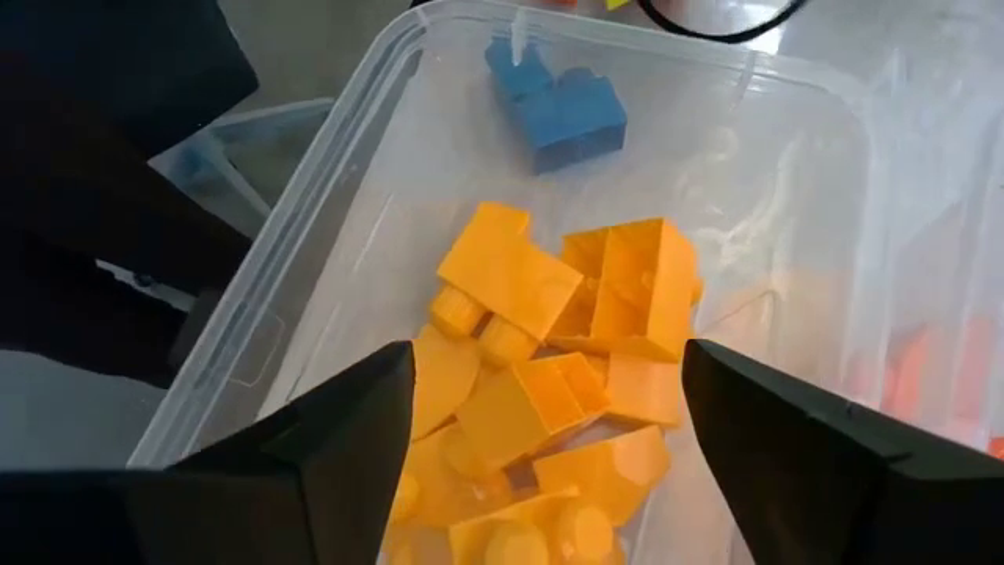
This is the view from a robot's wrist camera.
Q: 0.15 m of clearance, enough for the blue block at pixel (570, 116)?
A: yes
